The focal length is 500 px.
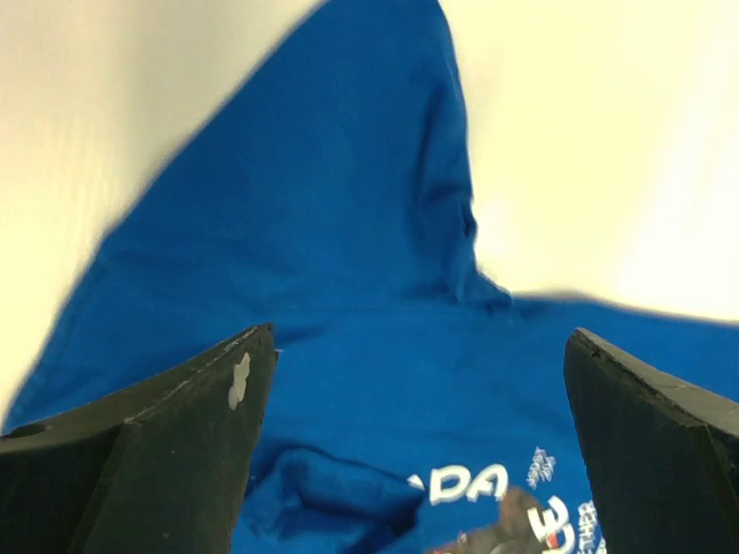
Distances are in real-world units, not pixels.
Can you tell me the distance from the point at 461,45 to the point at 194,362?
0.208 meters

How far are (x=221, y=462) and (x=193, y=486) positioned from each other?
13mm

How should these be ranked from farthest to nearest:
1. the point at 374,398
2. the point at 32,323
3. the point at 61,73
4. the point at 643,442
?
the point at 374,398 → the point at 32,323 → the point at 61,73 → the point at 643,442

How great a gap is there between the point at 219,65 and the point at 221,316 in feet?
0.401

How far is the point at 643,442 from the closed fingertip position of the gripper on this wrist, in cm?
7.0

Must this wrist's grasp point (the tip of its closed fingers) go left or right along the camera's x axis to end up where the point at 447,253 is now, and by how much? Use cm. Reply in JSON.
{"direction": "right", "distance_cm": 3.1}

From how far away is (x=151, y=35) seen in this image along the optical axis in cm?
22.5

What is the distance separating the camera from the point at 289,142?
24.6cm

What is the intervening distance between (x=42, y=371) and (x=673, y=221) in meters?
0.368

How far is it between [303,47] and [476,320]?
6.88 inches

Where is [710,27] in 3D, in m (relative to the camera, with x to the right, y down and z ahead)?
(0.198, -0.145, 0.269)

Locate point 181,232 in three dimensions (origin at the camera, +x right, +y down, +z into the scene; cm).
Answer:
(-9.0, -2.2, 25.0)

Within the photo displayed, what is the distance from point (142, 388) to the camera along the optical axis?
102 mm

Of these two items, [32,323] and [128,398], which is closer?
[128,398]

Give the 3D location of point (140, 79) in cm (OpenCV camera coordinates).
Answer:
(-10.1, -8.8, 22.9)

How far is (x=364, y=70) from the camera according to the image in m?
0.243

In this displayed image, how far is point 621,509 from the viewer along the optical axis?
0.334 feet

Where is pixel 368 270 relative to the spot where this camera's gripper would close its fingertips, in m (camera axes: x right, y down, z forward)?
(-0.013, -0.023, 0.126)

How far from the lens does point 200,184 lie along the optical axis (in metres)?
0.245

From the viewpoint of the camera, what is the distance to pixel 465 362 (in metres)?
0.305

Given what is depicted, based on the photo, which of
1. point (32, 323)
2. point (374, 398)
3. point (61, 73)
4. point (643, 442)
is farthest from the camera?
point (374, 398)

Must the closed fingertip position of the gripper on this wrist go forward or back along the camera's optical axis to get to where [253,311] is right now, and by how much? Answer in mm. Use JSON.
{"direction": "forward", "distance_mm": 120}

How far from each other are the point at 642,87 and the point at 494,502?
0.288 metres

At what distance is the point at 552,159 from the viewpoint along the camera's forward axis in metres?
0.276

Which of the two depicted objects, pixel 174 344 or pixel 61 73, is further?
pixel 174 344

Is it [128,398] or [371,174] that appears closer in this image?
[128,398]

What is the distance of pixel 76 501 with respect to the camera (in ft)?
0.227
